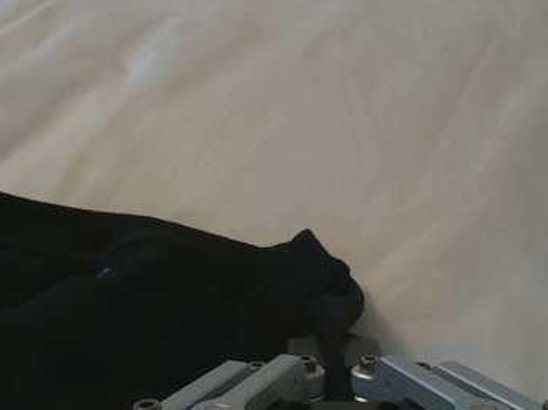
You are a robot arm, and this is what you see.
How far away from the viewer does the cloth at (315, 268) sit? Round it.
Maybe 25 cm.
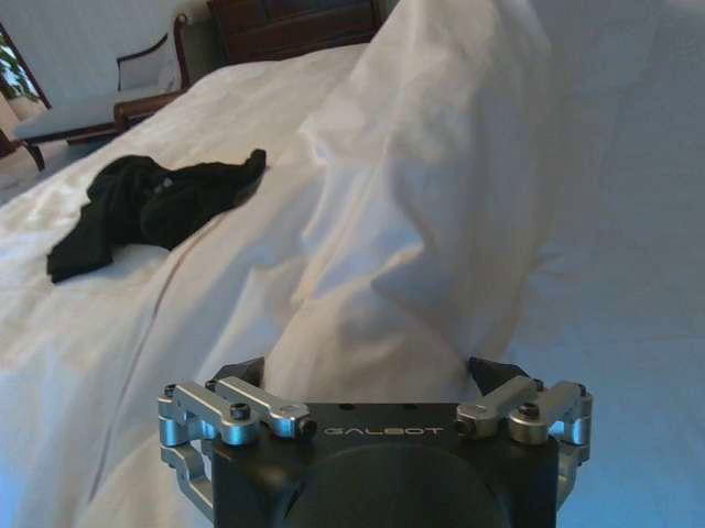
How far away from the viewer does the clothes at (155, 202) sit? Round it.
Maybe 58 cm.
